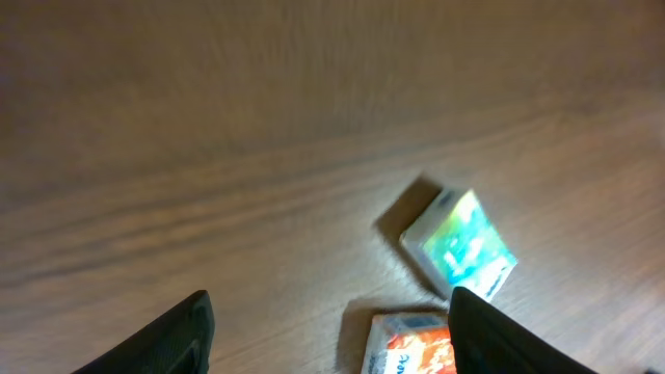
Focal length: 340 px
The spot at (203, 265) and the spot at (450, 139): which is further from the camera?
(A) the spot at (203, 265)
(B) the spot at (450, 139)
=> (B)
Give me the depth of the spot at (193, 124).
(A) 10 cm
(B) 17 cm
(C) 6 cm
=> (B)
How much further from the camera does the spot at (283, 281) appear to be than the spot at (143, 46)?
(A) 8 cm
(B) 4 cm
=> (B)
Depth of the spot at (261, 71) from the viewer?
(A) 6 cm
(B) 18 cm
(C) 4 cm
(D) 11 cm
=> (B)
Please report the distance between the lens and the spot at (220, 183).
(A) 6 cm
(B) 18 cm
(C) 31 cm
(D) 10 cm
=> (B)
